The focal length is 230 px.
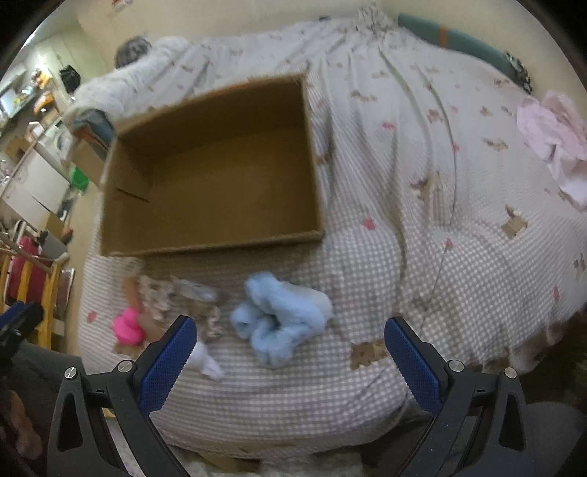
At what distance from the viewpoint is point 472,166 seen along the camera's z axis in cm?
26.2

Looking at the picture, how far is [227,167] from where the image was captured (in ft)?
1.01

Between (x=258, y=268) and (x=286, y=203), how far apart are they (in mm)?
94

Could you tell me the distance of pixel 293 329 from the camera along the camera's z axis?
0.612 ft

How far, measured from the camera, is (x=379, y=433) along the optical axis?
0.574 ft

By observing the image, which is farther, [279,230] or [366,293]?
[279,230]

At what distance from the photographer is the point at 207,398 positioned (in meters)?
0.20

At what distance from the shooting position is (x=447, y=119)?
0.33 meters

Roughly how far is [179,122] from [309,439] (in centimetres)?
41.9

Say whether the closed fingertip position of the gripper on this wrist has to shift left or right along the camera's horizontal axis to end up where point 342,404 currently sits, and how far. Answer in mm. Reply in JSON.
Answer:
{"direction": "right", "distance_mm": 48}

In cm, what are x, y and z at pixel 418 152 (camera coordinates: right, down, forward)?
(19.8, -16.0, 28.6)

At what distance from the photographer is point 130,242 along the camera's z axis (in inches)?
10.91

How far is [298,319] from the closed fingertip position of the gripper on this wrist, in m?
0.06

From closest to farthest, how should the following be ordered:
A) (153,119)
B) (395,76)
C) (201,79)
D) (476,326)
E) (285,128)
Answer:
(476,326) → (153,119) → (285,128) → (395,76) → (201,79)

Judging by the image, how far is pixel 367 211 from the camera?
0.28 meters

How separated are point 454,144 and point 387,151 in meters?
0.14

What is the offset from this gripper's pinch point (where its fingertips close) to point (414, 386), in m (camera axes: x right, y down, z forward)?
(0.048, 0.016, -0.061)

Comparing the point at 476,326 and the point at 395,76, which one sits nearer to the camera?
the point at 476,326

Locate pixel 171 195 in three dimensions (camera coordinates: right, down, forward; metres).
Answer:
(-0.194, -0.096, 0.318)

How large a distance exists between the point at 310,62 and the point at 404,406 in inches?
34.32

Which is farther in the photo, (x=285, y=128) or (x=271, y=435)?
(x=285, y=128)

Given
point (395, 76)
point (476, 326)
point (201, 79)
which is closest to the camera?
point (476, 326)

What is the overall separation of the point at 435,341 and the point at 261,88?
0.34 m

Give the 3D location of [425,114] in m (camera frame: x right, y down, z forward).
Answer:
(0.267, -0.279, 0.328)

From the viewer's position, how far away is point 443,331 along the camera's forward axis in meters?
0.19

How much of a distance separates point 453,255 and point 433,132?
0.25 m

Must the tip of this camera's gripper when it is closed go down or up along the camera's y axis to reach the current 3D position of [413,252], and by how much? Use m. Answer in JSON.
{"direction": "up", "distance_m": 0.038}
